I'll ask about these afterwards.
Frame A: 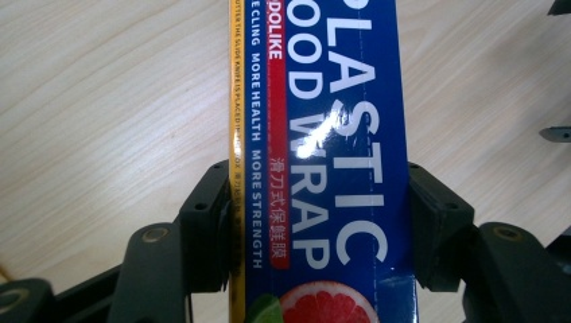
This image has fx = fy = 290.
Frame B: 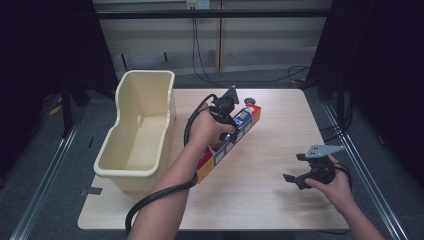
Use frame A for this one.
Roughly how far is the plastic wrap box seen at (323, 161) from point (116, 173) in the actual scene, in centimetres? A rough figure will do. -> 19cm.
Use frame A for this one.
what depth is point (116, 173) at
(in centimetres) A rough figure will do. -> 22cm.
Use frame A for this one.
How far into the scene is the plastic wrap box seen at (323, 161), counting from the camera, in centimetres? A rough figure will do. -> 9cm.
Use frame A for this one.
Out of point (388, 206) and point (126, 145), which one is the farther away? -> Point (126, 145).
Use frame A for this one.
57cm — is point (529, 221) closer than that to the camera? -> Yep.
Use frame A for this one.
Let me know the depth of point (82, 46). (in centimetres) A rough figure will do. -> 21cm.
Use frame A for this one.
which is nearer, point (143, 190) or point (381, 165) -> Point (381, 165).
